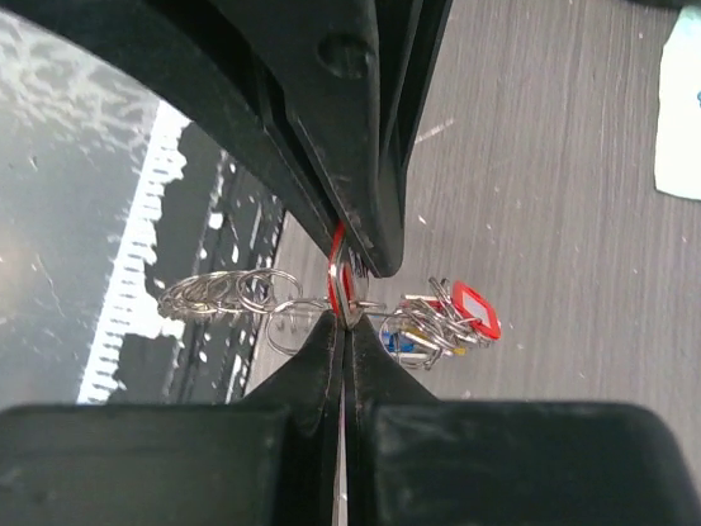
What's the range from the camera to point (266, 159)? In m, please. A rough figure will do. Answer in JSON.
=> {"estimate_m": 0.10}
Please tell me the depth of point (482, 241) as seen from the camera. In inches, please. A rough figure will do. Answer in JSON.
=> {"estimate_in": 17}
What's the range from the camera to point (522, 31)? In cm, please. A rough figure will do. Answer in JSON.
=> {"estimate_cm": 46}
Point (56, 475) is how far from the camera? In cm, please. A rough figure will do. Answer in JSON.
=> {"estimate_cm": 3}
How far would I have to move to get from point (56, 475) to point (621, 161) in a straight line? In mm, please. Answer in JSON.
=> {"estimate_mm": 497}
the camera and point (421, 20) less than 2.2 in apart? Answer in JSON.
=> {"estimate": false}
